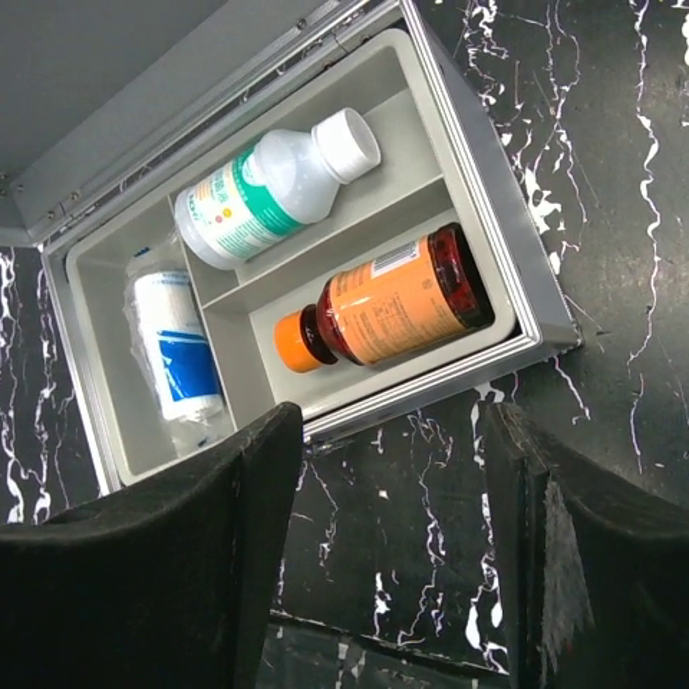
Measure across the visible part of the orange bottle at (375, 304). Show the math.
Real size ≈ 4.0 cm
Edges: (360, 266), (395, 355)
Apparent size = √((395 - 360)² + (355 - 266)²) = 96 px
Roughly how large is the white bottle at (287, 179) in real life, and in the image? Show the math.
Real size ≈ 10.4 cm
Edges: (184, 239), (370, 132)
Apparent size = √((370 - 184)² + (239 - 132)²) = 215 px
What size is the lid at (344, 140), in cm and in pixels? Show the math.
Real size ≈ 2.7 cm
Edges: (331, 117), (363, 173)
Apparent size = √((363 - 331)² + (173 - 117)²) = 64 px
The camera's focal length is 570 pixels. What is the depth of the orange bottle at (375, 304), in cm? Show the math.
Depth = focal length × real size / apparent size = 570 × 4.0 / 96 = 23.8 cm
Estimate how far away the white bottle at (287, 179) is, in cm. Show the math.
Depth = focal length × real size / apparent size = 570 × 10.4 / 215 = 27.6 cm
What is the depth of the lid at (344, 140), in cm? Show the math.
Depth = focal length × real size / apparent size = 570 × 2.7 / 64 = 24.0 cm
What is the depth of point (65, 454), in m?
0.50
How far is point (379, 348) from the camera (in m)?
0.24
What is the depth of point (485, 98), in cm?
33.8
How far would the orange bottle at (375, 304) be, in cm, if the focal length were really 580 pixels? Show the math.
Depth = focal length × real size / apparent size = 580 × 4.0 / 96 = 24.2 cm
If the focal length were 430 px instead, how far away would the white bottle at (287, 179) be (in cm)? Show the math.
Depth = focal length × real size / apparent size = 430 × 10.4 / 215 = 20.8 cm
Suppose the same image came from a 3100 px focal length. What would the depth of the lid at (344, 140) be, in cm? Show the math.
Depth = focal length × real size / apparent size = 3100 × 2.7 / 64 = 130.8 cm
